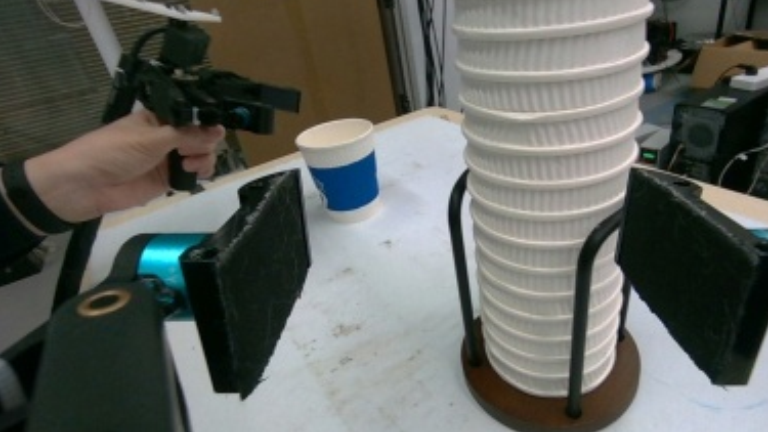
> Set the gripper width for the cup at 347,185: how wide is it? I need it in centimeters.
6.4 cm.
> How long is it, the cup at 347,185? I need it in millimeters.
116 mm.
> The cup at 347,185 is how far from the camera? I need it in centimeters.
44.8 cm.
